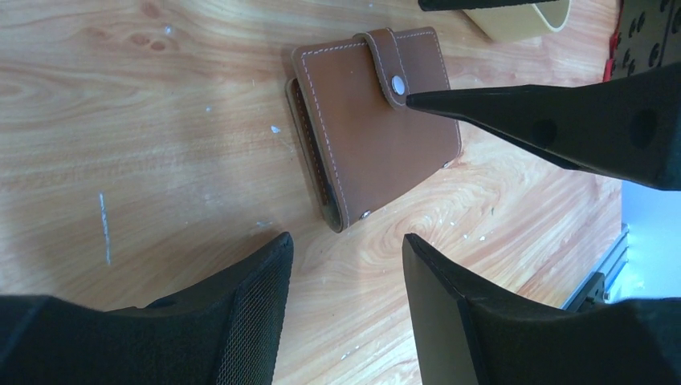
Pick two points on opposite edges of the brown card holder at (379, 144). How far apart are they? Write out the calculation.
Real span ~ 7.8 cm
Edge pixels: (354, 37), (397, 197)
Apparent span = sqrt((397 - 354)**2 + (197 - 37)**2) = 166 px
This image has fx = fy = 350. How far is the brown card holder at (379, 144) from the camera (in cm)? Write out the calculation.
Distance from the camera = focal length * real span / apparent span = 350 * 7.8 / 166 = 16.4 cm
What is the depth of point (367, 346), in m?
0.191
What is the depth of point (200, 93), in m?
0.126
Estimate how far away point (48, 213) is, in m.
0.099
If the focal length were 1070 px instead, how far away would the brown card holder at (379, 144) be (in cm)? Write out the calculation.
Distance from the camera = focal length * real span / apparent span = 1070 * 7.8 / 166 = 50.3 cm
